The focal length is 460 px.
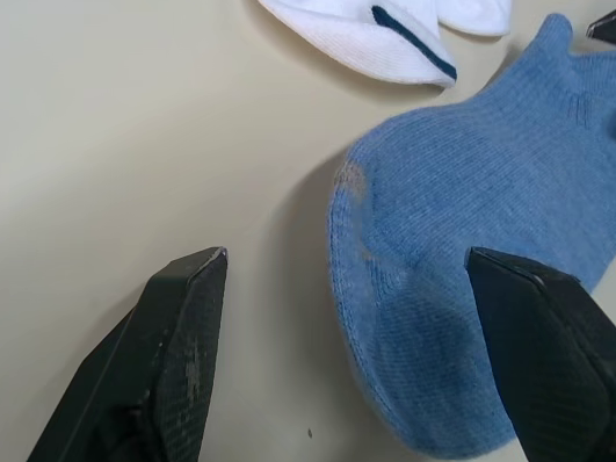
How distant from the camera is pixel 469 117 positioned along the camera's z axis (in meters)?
0.14

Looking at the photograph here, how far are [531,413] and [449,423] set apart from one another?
0.073ft

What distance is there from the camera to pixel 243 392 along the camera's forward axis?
93 mm

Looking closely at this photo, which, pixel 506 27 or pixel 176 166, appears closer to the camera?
pixel 176 166

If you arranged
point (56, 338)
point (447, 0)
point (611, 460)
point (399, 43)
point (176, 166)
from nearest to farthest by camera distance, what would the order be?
point (611, 460)
point (56, 338)
point (176, 166)
point (399, 43)
point (447, 0)

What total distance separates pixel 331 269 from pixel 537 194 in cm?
8.4

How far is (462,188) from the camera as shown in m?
0.12

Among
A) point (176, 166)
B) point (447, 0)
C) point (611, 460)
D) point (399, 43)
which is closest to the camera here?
point (611, 460)

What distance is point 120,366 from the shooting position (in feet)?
0.20

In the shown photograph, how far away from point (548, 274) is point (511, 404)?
0.076ft

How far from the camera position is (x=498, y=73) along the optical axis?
0.620 ft

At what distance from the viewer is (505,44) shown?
20.1 cm

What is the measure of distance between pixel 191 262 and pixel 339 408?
0.154 ft

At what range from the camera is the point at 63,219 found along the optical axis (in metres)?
0.10

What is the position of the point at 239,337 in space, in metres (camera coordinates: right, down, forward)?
(-0.015, 0.022, 0.098)

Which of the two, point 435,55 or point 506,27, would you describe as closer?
point 435,55

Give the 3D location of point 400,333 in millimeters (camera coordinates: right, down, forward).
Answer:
(19, 21, 97)

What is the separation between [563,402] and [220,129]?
9.6 cm

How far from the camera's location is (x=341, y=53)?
0.474 feet

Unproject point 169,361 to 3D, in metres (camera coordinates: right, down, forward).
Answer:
(-0.019, 0.018, 0.062)

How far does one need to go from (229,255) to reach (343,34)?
0.09 metres

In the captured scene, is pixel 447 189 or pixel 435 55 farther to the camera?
pixel 435 55

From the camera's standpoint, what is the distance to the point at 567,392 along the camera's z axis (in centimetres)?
6.4
